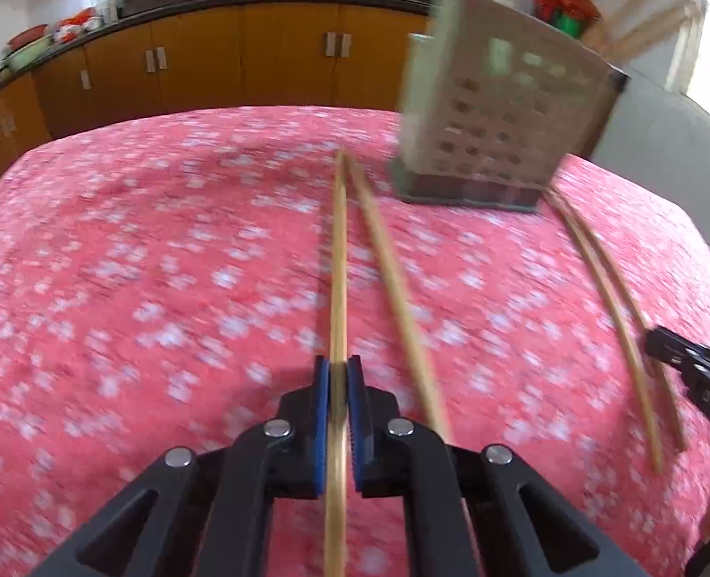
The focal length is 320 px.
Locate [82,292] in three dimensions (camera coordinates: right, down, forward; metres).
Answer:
(-0.146, 0.002, 0.126)

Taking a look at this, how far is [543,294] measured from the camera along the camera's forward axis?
0.167 meters

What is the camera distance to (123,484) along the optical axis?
3.18 inches

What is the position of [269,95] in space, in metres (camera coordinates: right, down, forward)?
(-0.341, -0.796, 1.109)

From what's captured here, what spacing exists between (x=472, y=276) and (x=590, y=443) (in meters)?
0.113

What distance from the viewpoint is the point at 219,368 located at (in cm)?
11.9

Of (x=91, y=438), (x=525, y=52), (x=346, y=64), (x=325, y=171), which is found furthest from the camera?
(x=346, y=64)

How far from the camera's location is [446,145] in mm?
172

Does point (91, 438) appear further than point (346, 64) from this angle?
No

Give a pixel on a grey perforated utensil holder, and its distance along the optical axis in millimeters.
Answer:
(500, 116), 154 millimeters

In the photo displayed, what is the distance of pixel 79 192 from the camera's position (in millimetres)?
172

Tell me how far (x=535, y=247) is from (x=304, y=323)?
163 millimetres

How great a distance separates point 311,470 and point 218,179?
0.191 m

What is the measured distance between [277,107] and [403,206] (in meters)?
0.182

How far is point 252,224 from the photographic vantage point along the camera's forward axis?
170 millimetres

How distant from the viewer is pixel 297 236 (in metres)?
0.169

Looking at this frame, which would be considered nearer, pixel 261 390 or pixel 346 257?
pixel 261 390

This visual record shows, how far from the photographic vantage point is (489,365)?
136 mm
